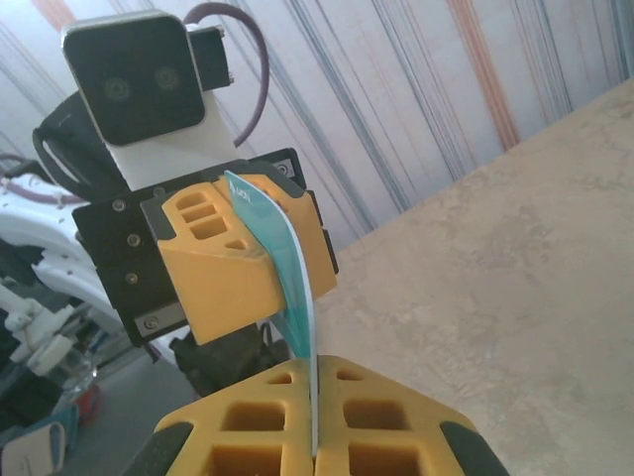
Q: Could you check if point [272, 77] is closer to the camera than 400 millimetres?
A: No.
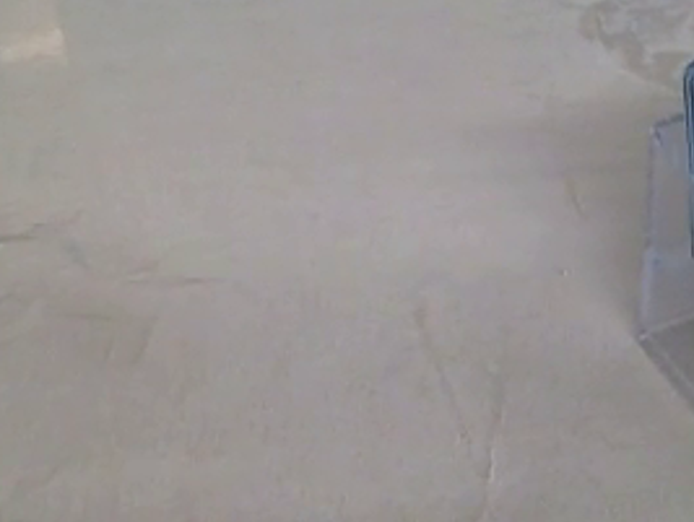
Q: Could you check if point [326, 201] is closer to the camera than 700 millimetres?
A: Yes.
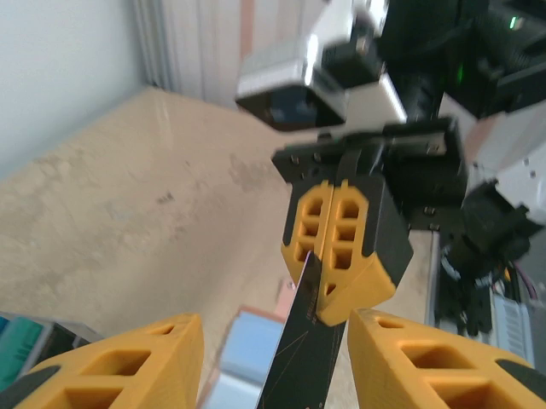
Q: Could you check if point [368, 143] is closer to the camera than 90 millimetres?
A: No.
